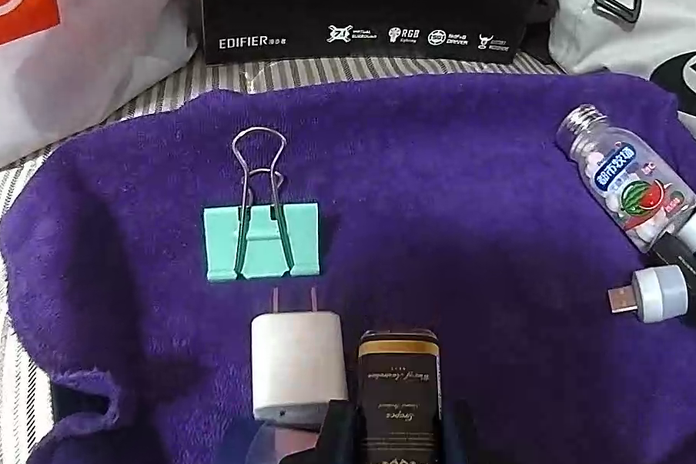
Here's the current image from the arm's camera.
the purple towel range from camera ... 200 mm
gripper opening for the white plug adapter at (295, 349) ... 26 mm
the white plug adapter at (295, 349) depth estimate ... 130 mm
